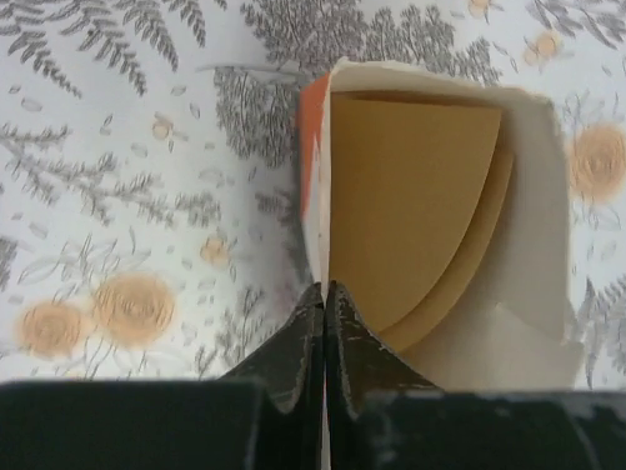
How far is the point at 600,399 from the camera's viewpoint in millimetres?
32

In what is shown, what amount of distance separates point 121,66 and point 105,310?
12.2 cm

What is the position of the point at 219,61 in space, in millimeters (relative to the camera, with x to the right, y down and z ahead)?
(-46, -85, 242)

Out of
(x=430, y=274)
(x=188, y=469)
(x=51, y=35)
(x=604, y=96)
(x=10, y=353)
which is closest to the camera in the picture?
(x=188, y=469)

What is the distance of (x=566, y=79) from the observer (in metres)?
0.274

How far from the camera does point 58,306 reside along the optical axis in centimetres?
25.1

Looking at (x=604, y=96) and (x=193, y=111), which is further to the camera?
(x=604, y=96)

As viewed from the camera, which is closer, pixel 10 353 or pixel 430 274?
pixel 430 274

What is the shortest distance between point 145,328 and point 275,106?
5.27 inches

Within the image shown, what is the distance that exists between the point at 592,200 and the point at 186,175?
0.785 ft

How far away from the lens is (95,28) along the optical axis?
0.754ft

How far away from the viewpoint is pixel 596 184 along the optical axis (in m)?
0.290

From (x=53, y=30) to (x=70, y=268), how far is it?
113 mm

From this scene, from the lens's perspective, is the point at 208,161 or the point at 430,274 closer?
the point at 430,274

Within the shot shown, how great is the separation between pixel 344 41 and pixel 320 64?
1.7 cm

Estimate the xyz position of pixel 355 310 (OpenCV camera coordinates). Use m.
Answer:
(0.011, 0.019, 0.122)

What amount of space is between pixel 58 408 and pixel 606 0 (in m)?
0.332

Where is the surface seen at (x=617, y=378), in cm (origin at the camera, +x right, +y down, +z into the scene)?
(20.7, 9.7, 32.1)

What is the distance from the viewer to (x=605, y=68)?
277mm

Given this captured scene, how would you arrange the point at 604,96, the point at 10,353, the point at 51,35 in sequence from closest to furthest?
1. the point at 51,35
2. the point at 10,353
3. the point at 604,96

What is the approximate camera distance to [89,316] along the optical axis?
0.255 meters

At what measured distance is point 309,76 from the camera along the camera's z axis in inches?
9.86

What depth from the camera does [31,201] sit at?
0.787 ft
